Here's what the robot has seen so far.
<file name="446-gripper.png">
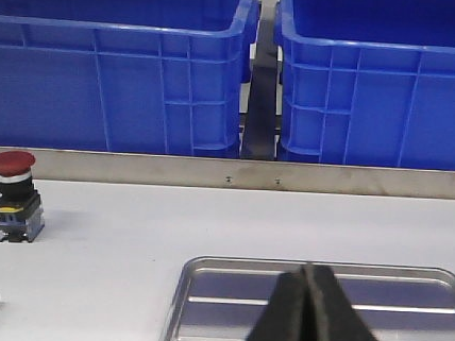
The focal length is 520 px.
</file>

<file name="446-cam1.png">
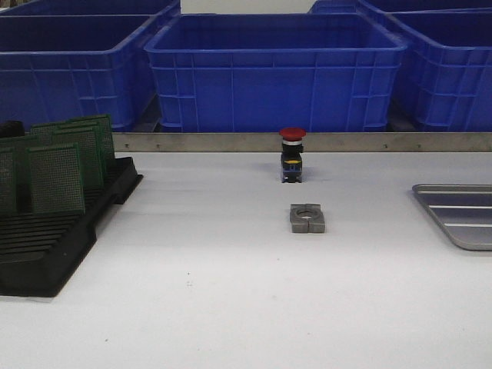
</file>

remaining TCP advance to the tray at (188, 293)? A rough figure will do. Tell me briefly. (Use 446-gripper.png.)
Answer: Roughly 10 in ahead of the tips.
